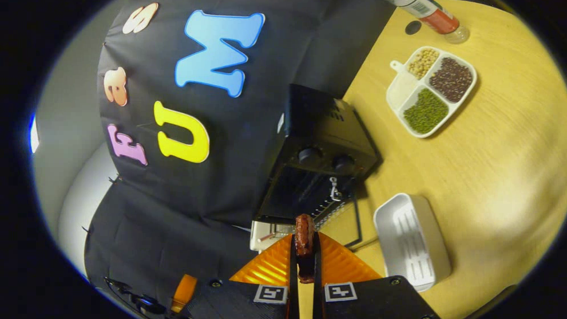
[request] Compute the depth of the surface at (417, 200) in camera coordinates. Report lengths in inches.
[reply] About 6.8 in.
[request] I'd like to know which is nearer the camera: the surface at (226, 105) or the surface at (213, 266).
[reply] The surface at (226, 105).
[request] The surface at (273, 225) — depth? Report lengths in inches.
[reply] About 27.4 in.
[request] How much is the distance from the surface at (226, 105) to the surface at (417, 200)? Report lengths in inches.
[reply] About 25.2 in.
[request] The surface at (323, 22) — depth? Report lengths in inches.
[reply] About 14.2 in.
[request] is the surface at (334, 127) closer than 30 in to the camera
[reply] Yes.
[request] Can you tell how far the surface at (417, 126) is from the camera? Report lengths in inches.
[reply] About 8.4 in.
